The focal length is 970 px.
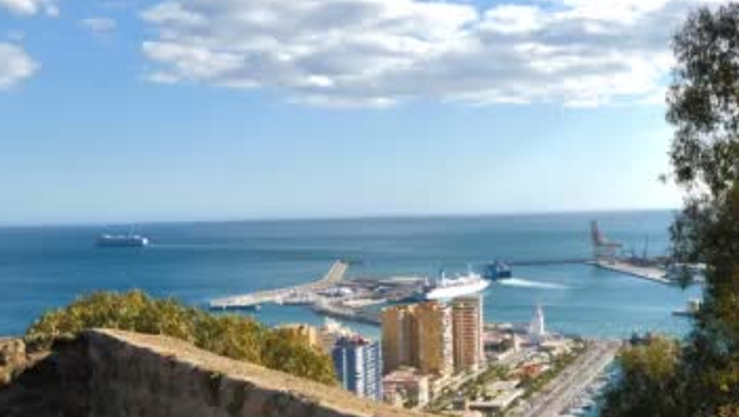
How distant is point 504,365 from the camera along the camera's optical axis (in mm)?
61826

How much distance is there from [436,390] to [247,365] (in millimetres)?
48457

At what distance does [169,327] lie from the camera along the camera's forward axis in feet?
54.8

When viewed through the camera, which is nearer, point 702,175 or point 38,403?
point 38,403

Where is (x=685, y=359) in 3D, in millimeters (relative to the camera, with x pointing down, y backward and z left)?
(2333, -14858, -4896)

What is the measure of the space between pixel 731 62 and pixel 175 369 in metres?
11.6

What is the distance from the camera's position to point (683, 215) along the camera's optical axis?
14004 mm

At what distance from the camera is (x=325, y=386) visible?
322 cm

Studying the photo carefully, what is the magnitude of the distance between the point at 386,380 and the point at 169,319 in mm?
34740

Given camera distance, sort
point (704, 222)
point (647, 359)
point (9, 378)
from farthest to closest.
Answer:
point (647, 359) → point (704, 222) → point (9, 378)

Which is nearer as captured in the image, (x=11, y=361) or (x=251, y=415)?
(x=251, y=415)

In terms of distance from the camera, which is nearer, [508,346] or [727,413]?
[727,413]

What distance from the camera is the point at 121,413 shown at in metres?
4.34

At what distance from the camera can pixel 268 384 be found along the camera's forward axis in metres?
3.17

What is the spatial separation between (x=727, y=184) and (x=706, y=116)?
105 cm

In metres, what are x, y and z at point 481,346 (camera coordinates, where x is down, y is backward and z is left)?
(9.70, -67.85, -7.86)

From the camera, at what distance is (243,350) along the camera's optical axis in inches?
661

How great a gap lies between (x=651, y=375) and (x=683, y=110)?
223 inches

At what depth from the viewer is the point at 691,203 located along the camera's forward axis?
13932 mm

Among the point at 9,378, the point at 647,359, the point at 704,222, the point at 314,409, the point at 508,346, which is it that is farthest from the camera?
the point at 508,346

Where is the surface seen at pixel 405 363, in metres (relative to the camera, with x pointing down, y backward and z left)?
(9.85, -61.53, -2.29)

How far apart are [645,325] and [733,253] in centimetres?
6651

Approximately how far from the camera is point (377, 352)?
53146 millimetres
